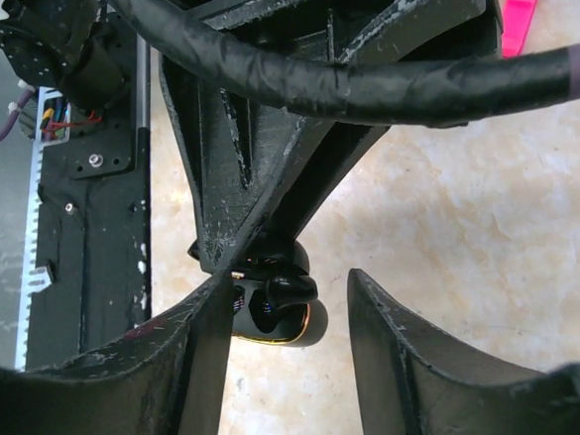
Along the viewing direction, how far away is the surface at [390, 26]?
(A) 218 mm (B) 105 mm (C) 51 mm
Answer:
(B)
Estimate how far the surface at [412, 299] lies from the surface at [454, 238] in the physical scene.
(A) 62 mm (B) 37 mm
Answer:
(A)
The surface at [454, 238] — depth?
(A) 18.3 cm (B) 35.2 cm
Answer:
(B)
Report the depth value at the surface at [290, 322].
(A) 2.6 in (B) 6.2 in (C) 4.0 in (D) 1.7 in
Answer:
(B)
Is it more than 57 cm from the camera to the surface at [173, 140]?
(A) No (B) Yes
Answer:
(A)
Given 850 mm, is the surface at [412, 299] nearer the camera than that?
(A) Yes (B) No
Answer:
(A)
